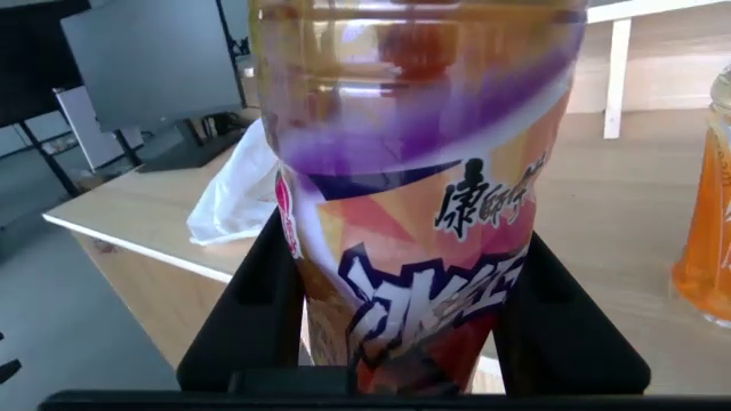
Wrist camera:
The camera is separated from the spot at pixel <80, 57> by 1.05 metres.
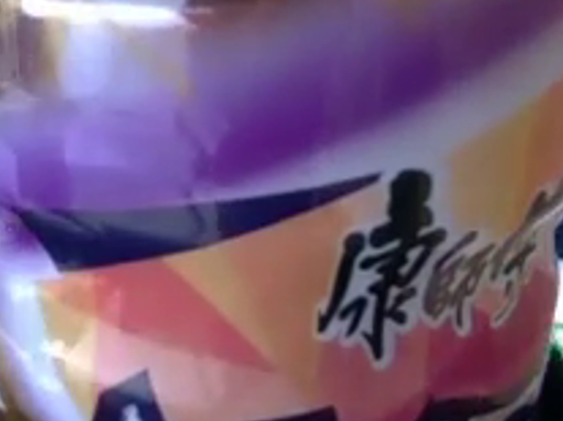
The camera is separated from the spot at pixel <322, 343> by 0.07 metres.
